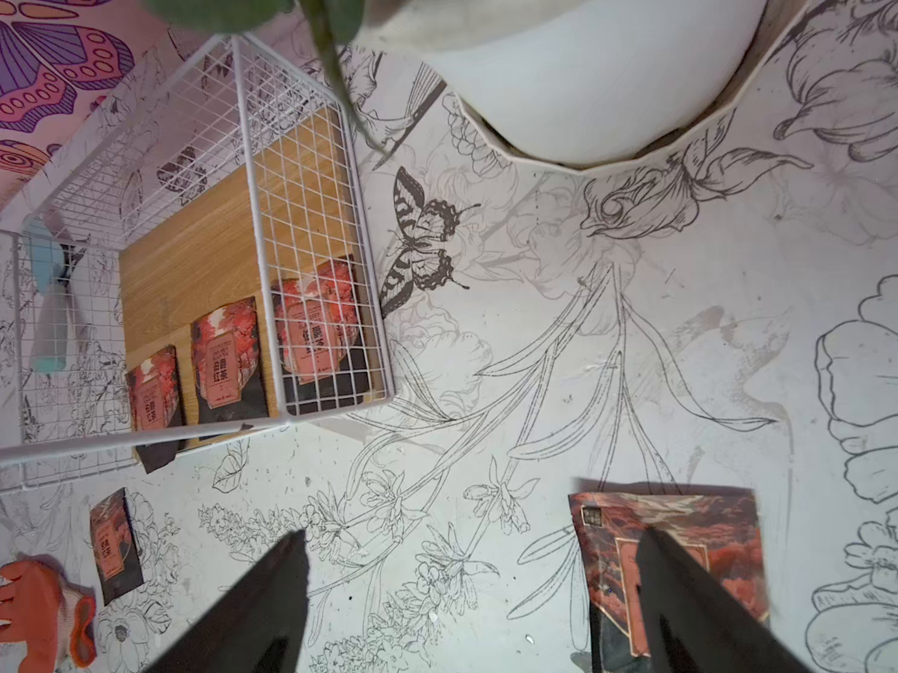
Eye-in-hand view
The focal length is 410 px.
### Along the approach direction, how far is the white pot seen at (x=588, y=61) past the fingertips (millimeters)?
71

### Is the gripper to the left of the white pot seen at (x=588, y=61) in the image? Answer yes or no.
Yes

